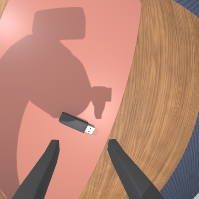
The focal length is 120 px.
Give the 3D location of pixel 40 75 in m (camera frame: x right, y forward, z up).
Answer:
(-0.083, 0.147, 0.035)

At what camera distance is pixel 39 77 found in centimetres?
14.7

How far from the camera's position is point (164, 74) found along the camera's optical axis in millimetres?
177

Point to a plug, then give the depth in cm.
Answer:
(76, 123), 15.9 cm

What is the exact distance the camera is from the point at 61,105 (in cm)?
16.0

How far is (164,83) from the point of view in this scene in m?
0.180

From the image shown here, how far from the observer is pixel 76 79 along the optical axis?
15.6 cm

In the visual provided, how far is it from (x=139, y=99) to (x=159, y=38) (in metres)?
0.113

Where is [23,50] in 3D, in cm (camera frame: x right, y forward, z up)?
(-11.0, 13.4, 7.4)

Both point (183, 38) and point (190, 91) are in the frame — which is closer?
point (183, 38)

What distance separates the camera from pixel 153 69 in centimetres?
17.2

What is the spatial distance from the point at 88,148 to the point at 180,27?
296 mm

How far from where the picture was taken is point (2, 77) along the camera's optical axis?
0.136m

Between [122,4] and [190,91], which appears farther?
[190,91]

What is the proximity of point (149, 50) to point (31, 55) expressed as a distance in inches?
7.23

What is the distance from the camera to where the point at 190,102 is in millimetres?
200

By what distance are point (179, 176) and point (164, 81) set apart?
2.148 metres
